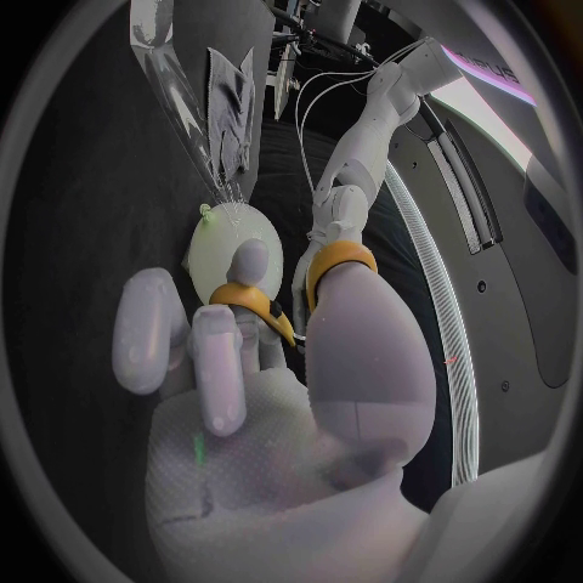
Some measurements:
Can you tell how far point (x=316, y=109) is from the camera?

I'd say 1.793 m.

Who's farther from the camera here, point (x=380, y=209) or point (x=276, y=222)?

Point (x=380, y=209), by depth.

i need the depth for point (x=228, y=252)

Around 0.195 m.

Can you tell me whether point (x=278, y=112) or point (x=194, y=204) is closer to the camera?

Point (x=194, y=204), I think.

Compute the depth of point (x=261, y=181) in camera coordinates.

Point (x=261, y=181) sits about 1.220 m away.

